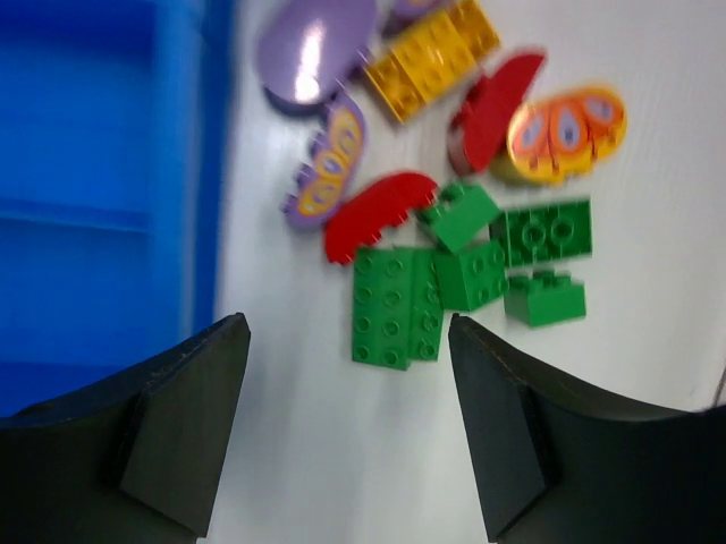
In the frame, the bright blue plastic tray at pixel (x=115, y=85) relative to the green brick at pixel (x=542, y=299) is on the left.
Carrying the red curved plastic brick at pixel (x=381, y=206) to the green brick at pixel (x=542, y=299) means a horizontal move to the right in the frame.
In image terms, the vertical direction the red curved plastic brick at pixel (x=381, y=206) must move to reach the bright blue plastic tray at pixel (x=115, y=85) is up.
